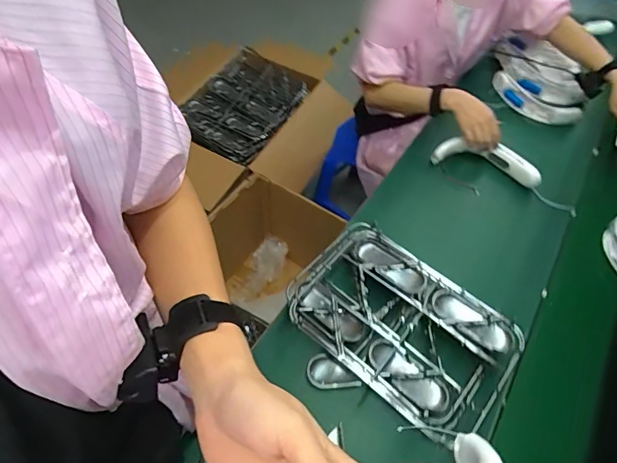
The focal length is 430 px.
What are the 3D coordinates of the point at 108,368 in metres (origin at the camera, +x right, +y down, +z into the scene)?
(-0.116, 0.080, 0.251)

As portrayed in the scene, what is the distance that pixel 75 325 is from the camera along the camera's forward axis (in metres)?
0.217

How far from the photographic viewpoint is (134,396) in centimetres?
31.9

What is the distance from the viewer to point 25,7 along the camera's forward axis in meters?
0.187

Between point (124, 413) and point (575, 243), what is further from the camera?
point (575, 243)

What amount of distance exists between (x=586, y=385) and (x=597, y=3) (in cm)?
125.2

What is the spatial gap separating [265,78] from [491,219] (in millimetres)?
1062

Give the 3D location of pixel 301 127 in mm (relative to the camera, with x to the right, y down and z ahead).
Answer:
(-32, -451, 1876)

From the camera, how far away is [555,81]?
46.53 inches

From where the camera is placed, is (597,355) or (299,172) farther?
(299,172)

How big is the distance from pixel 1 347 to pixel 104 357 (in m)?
0.050

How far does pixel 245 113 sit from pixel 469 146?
0.911 metres

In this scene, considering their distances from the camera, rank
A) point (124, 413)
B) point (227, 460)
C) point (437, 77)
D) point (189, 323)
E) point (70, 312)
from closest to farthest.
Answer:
point (70, 312), point (227, 460), point (189, 323), point (124, 413), point (437, 77)

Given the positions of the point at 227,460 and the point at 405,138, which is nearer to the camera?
the point at 227,460

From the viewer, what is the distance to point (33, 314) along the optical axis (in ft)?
0.669

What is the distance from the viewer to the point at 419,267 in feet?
2.491

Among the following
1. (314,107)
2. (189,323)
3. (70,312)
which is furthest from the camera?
(314,107)

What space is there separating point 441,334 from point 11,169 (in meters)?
0.705

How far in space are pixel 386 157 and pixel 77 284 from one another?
1.126 meters

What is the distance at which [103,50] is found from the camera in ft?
0.698

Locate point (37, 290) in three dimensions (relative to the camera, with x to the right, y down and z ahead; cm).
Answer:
(-12.4, 2.7, 19.8)

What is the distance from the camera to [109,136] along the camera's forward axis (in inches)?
8.59

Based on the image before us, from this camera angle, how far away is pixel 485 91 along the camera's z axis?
121.0cm
